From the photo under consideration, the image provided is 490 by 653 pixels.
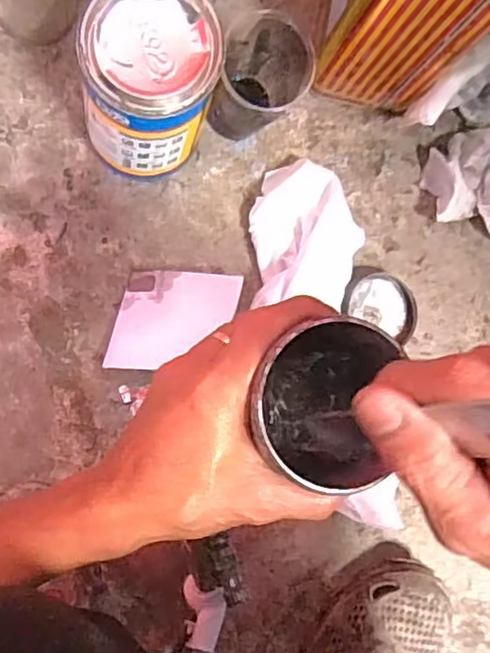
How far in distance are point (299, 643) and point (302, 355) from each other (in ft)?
1.35

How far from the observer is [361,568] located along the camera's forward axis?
1.954 ft

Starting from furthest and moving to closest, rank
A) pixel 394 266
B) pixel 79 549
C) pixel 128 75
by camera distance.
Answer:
pixel 394 266
pixel 128 75
pixel 79 549

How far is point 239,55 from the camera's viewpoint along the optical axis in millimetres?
511

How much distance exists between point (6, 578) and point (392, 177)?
0.50 m

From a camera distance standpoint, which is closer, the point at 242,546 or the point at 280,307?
the point at 280,307

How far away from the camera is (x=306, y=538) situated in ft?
1.98

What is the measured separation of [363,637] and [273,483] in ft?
1.17

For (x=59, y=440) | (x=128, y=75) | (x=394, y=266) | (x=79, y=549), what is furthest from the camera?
(x=394, y=266)

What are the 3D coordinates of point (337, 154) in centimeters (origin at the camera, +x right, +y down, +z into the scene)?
(8.3, -16.1, 60.8)

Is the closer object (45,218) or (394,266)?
(45,218)

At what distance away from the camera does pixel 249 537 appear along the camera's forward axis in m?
0.58

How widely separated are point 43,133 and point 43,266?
4.79 inches

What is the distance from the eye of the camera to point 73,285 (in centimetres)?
54.5

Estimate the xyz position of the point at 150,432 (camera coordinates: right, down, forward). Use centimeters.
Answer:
(-4.6, 5.2, 28.0)

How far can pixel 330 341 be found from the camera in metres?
0.32

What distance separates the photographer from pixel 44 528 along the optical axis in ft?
0.88

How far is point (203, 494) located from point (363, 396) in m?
0.10

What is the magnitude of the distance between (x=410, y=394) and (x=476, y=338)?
452 millimetres

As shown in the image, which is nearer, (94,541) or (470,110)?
(94,541)

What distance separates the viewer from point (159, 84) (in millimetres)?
443

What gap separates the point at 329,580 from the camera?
60.0 centimetres

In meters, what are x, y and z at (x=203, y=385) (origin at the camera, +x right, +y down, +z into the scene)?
(-0.020, 0.028, 0.273)
